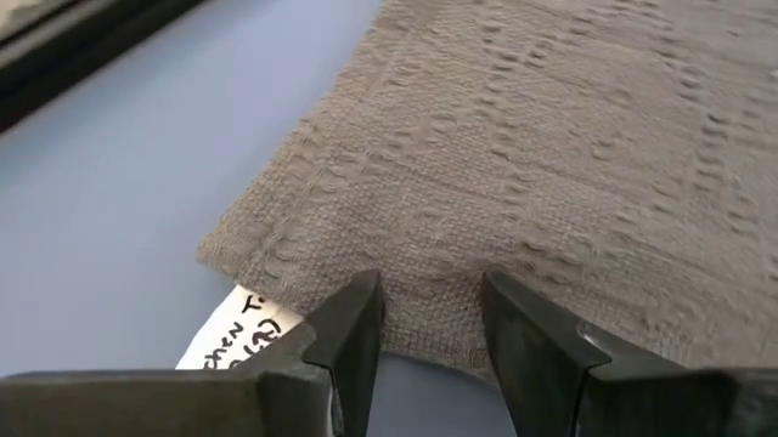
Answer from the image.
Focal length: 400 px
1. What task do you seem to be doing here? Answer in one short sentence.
You seem to be reaching to grasp the edge of a knitted cloth.
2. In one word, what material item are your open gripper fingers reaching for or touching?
Cloth
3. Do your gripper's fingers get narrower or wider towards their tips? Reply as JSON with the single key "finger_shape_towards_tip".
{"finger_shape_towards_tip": "narrower"}
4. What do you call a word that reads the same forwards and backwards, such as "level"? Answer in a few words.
A palindrome
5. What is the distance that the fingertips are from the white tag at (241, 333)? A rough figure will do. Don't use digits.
Five centimetres
